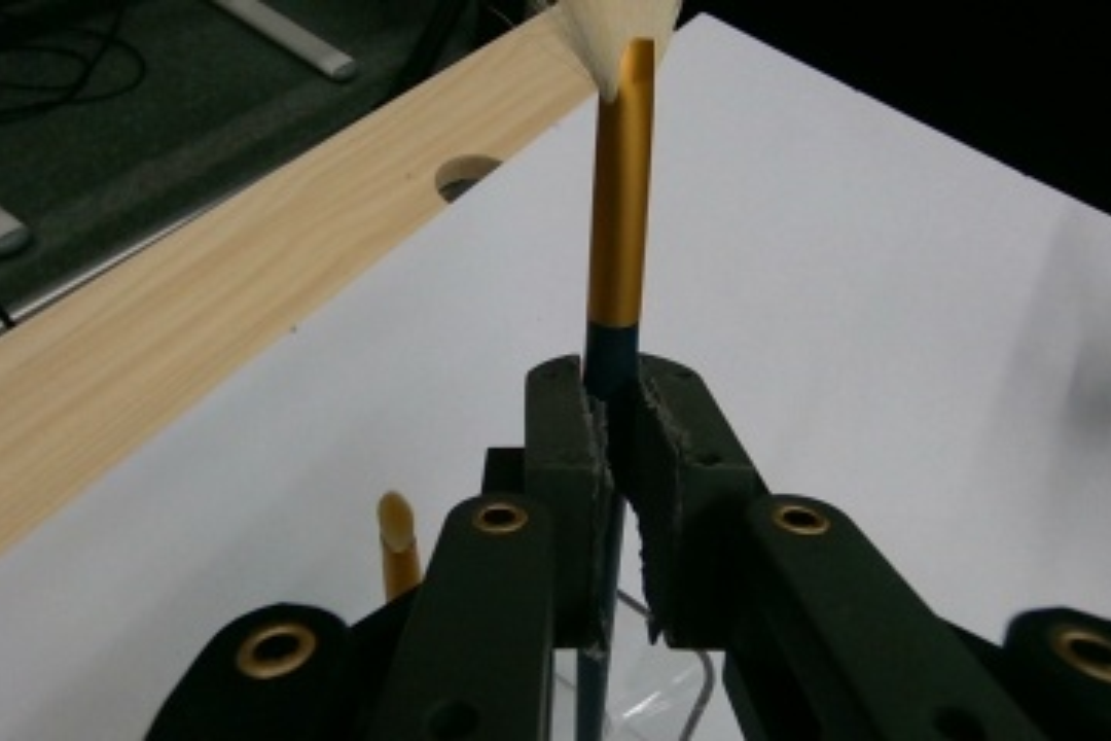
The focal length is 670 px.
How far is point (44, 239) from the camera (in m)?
1.094
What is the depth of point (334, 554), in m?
0.234
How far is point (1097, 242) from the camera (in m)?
0.411
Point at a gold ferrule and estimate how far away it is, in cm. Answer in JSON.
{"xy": [624, 131], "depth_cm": 8.6}
